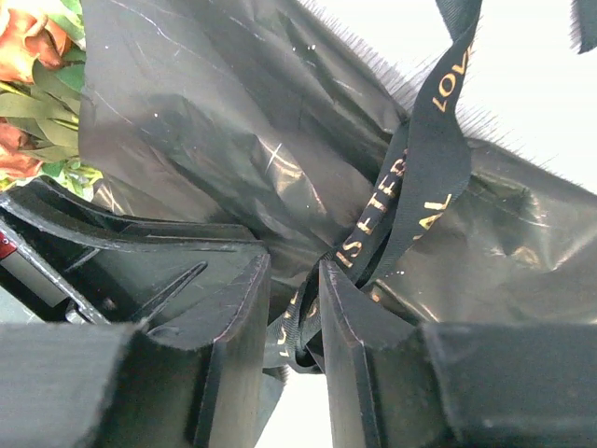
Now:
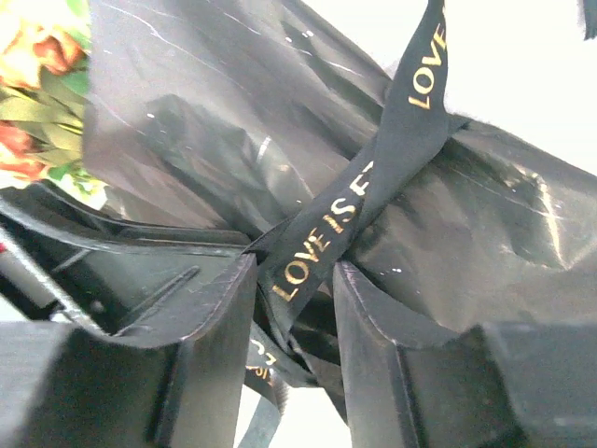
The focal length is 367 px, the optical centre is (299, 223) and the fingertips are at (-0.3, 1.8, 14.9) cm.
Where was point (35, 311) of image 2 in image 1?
[47, 310]
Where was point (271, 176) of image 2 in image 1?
[281, 181]
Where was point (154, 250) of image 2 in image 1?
[163, 247]
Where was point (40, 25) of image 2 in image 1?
[33, 18]
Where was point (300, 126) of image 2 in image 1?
[309, 134]
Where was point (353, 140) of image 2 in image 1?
[358, 150]
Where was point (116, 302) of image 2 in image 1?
[126, 299]
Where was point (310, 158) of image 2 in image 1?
[320, 165]
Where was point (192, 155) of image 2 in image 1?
[198, 155]
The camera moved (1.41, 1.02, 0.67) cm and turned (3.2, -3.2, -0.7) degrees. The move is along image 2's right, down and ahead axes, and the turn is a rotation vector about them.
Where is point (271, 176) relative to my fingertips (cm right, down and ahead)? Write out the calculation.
In image 1: (281, 181)
Lens distortion: small
Without the rotation = (281, 181) rotated by (-3.2, 3.2, 0.7) degrees = (302, 202)
Parallax in x = 302 - 271 = 31 px
Pixels from centre = 302 - 299 = 3 px
Depth = (focal length × move right - pixels from centre × move ahead) / parallax = (367 × 1.41 - 3 × 0.67) / 31 = (517.47 - 2.01) / 31 = 515.46 / 31 = 16.6 cm
Right of the camera = (x - centre x) × depth / focal length = (271 - 299) × 16.6 / 367 = -1.3 cm
Down from the camera = (y - centre y) × depth / focal length = (176 - 223) × 16.6 / 367 = -2.1 cm
Offset = (right, down, depth) - fingertips = (-1.3, -2.1, 16.6) - (-0.3, 1.8, 14.9) = (-1.0, -3.9, 1.7) cm
Between the fingers? no
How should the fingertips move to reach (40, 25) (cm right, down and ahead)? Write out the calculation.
In image 1: (33, 18)
Lens distortion: small
Without the rotation = (33, 18) rotated by (-3.2, 3.2, 0.7) degrees = (72, 48)
Parallax in x = 72 - 40 = 32 px
Pixels from centre = 72 - 299 = -227 px
Depth = (focal length × move right - pixels from centre × move ahead) / parallax = (367 × 1.41 - (-227) × 0.67) / 32 = (517.47 - (-152.09)) / 32 = 669.56 / 32 = 20.9 cm
Right of the camera ≈ -15.0 cm
Down from the camera ≈ -11.4 cm
Offset = (right, down, depth) - fingertips = (-15.0, -11.4, 20.9) - (-0.3, 1.8, 14.9) = (-14.7, -13.2, 6.0) cm
Between the fingers? no
